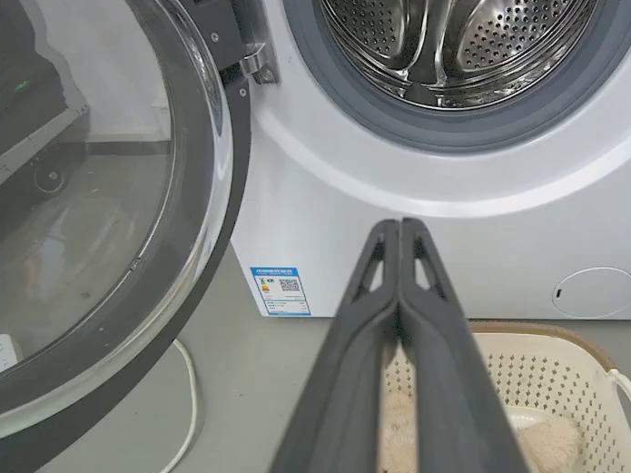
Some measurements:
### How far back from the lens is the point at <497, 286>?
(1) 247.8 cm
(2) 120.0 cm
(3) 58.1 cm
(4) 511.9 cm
3

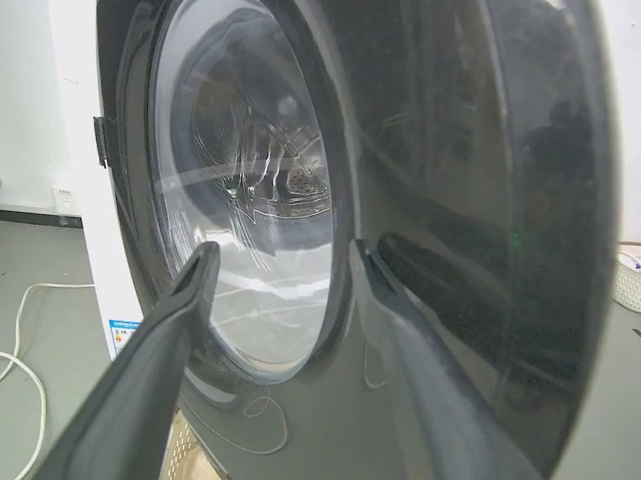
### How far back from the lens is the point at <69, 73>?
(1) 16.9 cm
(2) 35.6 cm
2

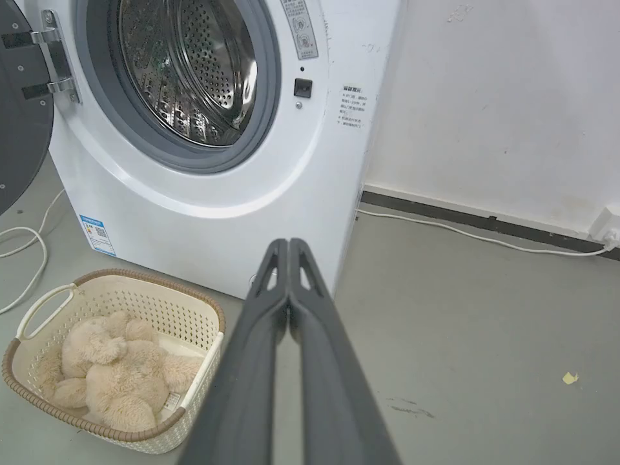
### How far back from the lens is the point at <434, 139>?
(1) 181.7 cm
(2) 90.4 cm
2

